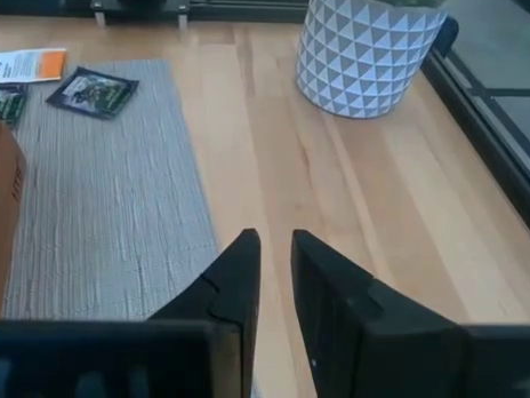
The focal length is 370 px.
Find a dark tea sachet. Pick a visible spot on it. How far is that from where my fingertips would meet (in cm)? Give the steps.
Where the fingertips would meet: at (276, 253), depth ~ 10.9 cm
Dark tea sachet: at (94, 94), depth ~ 39.0 cm
Forward = object depth - fingertip depth = 39.0 - 10.9 = 28.1 cm
Right of the fingertips ~ -16.6 cm
Down from the fingertips ~ -12.1 cm
Distance = sqrt(forward**2 + right**2 + down**2) = sqrt(28.1**2 + (-16.6)**2 + (-12.1)**2) = 34.8 cm
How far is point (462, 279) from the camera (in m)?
0.298
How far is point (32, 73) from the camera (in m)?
0.402
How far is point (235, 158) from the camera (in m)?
0.358
